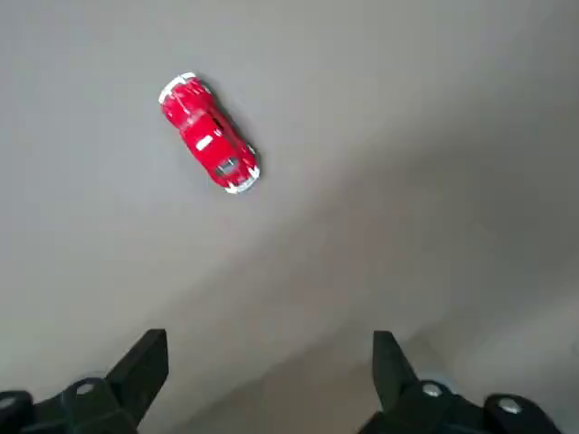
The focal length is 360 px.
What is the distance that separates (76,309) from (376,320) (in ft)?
1.106

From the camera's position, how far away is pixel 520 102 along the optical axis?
0.311m

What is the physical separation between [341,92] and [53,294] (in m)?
0.382

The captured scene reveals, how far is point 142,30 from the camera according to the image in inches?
12.81

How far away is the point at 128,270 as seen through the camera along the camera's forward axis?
38.6cm

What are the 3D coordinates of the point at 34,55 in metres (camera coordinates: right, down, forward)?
(-0.243, -0.154, 0.339)

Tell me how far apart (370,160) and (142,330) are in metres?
0.313

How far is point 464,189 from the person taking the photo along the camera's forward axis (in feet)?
1.094

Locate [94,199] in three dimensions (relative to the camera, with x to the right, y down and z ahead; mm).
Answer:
(-203, -19, 369)

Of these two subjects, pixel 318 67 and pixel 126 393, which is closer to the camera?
pixel 126 393

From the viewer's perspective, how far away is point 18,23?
333 mm

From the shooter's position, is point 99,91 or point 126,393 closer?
point 126,393

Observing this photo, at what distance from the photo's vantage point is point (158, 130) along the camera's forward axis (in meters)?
0.347

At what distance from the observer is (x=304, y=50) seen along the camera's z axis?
0.317 m

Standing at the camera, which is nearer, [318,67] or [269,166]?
[318,67]

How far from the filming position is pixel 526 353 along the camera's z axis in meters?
0.369

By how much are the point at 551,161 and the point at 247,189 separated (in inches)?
11.16

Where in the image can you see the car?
(208, 134)
